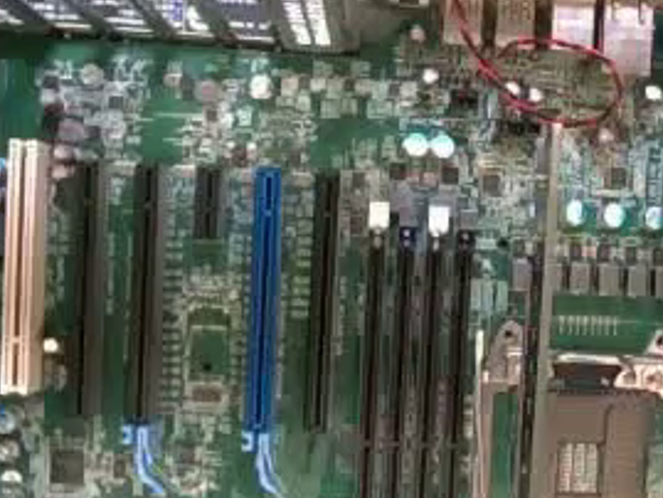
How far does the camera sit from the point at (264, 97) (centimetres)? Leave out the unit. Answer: 35
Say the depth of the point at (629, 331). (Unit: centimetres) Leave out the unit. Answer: 34
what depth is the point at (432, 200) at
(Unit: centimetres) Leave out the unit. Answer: 34
